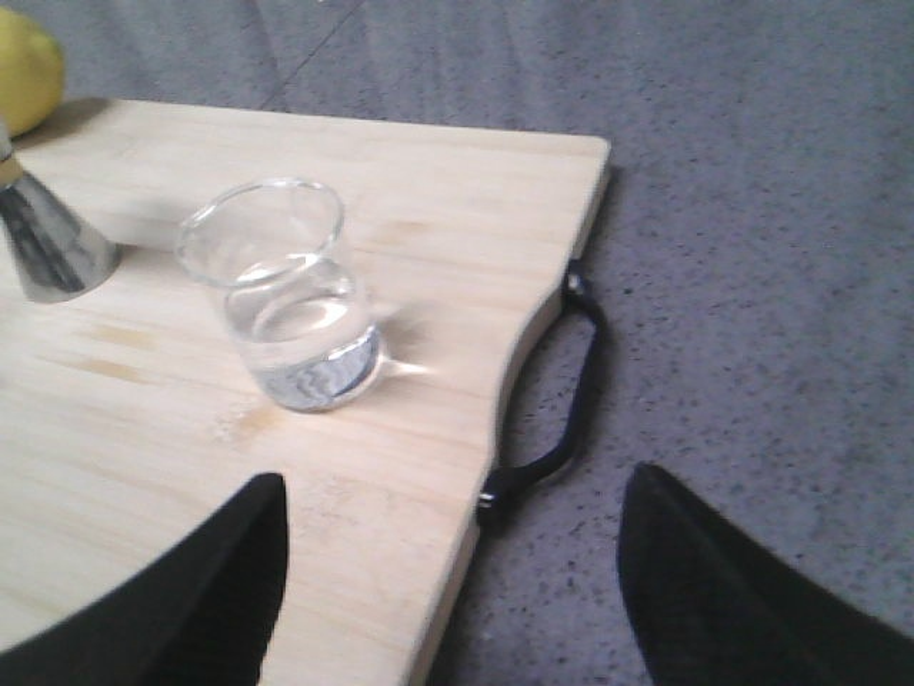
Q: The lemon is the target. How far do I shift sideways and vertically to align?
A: Needs 8.6 inches left and 3.0 inches up to point at the lemon.
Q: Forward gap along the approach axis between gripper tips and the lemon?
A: 11.6 inches from the fingertips.
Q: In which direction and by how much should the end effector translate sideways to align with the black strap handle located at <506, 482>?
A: Close to 0.5 inches right.
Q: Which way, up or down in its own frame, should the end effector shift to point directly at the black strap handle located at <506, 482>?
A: To aim directly at the black strap handle located at <506, 482>, the end effector must shift, in its own frame, down.
